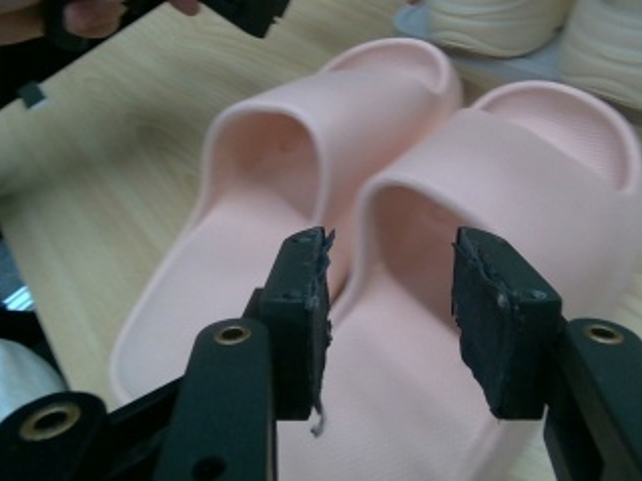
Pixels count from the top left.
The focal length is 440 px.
Does pixel x=398, y=449 lie farther from the camera than pixel x=544, y=255?
Yes

Is pixel x=7, y=85 at less than 0.32 m from the camera?
No

From the camera's viewpoint, is pixel x=368, y=345 closer in than pixel x=598, y=247?
No

What's the as-the-crow-flies distance from pixel x=544, y=255 to pixel x=13, y=375? A rough figure will do.
0.27 m

